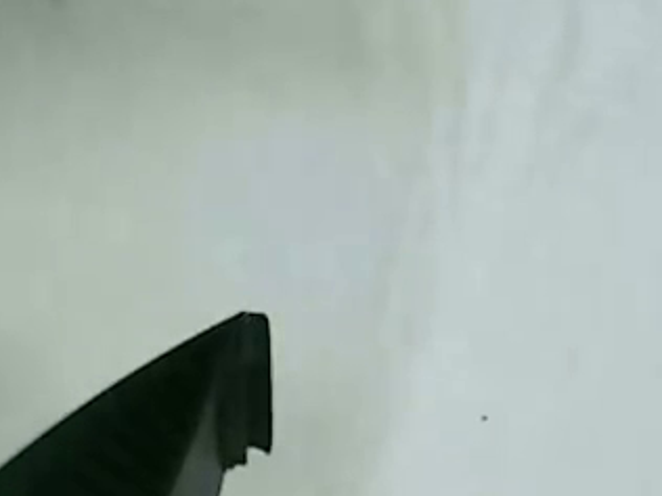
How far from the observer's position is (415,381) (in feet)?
0.634

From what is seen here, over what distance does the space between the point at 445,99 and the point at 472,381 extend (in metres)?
0.058

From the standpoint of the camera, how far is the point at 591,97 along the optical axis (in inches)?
7.16

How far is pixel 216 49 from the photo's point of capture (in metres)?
0.174

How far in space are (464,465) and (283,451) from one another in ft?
0.124

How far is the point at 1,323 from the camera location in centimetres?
18.3

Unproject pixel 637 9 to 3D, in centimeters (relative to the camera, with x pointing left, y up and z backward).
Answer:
(-5.8, 4.5, -17.9)

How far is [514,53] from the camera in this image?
0.586ft

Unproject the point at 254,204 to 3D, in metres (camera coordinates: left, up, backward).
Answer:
(0.015, 0.008, -0.181)

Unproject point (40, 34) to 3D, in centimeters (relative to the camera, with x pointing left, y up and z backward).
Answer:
(5.3, 3.9, -17.0)

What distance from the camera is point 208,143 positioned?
0.583 feet

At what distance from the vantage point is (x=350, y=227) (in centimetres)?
18.4

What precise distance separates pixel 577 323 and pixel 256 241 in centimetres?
6.7

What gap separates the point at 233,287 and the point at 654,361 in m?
0.088

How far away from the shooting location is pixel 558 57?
0.179 meters

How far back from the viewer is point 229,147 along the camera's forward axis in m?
0.178

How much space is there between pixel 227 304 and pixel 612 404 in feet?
0.270
